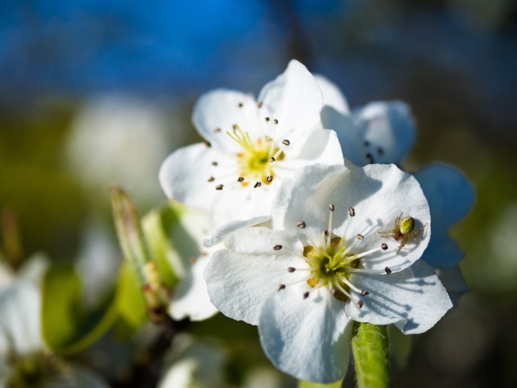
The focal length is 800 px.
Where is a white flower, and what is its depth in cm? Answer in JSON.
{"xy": [329, 268], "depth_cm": 10.3}
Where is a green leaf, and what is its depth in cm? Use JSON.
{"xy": [61, 307], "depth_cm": 12.6}
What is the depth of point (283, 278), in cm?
10.2
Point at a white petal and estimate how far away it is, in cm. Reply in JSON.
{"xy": [367, 204], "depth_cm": 10.2}
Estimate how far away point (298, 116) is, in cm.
10.9
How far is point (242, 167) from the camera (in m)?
0.115
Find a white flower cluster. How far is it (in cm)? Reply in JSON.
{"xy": [309, 220], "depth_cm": 10.2}
